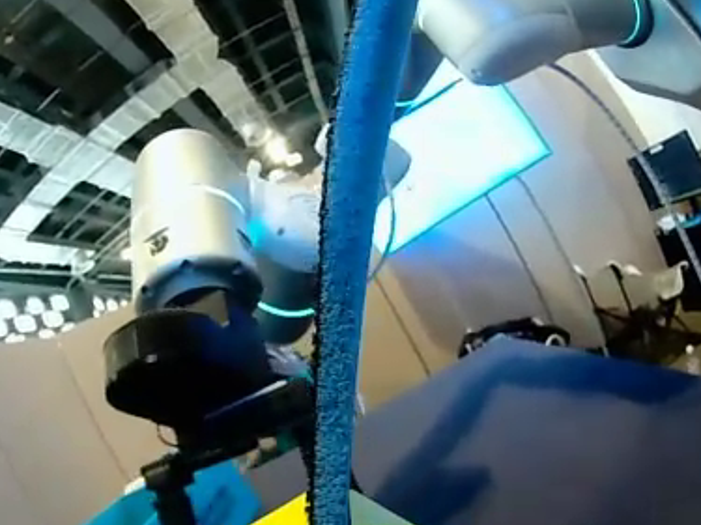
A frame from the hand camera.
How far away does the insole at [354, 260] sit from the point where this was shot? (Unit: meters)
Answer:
0.055 meters
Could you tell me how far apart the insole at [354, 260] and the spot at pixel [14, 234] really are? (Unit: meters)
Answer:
6.271 meters
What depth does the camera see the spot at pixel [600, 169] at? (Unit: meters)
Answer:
2.077 meters
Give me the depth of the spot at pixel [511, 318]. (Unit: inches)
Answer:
81.1 inches
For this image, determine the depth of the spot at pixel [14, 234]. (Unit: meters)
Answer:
4.131 meters
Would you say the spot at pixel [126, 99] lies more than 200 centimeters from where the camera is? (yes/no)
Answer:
yes
